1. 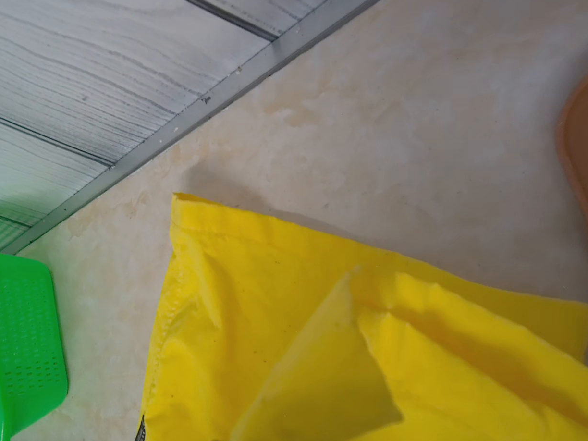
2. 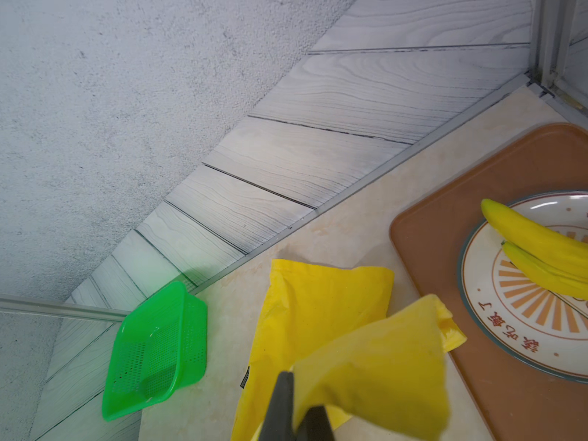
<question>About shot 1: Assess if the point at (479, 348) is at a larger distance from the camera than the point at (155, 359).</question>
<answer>No.</answer>
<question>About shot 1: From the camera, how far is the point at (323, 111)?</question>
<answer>0.260 m.</answer>
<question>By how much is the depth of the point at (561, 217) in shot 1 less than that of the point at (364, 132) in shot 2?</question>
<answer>0.251 m.</answer>
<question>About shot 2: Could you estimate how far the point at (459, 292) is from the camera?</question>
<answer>0.324 m.</answer>
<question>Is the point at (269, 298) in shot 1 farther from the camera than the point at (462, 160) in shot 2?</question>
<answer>No.</answer>
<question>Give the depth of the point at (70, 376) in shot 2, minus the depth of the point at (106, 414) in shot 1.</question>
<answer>0.369 m.</answer>
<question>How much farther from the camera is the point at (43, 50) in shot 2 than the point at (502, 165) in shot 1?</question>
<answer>0.168 m.</answer>
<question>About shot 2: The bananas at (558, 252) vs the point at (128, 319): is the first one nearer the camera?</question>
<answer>Yes.</answer>
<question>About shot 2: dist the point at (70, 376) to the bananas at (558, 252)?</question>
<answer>1.115 m.</answer>
